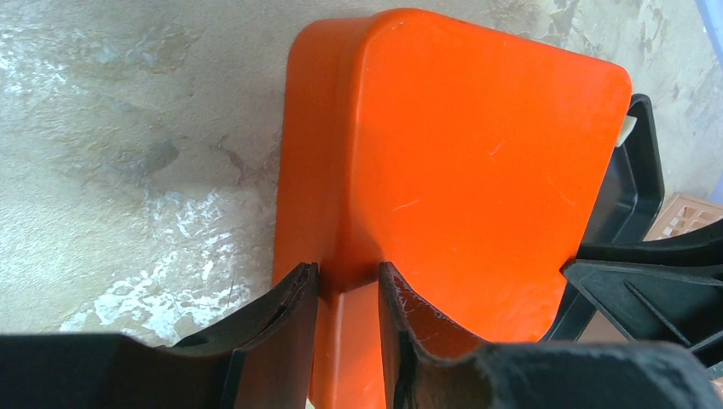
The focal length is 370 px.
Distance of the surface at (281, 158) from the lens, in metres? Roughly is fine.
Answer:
around 0.18 m
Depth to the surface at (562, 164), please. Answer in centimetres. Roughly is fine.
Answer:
around 20 cm
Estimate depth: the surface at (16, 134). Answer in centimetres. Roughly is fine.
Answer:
around 12 cm
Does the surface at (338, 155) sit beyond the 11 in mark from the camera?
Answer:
no
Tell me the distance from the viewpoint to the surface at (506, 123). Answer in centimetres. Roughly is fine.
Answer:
around 16 cm
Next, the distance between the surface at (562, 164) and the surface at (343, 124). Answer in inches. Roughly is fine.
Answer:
around 5 in
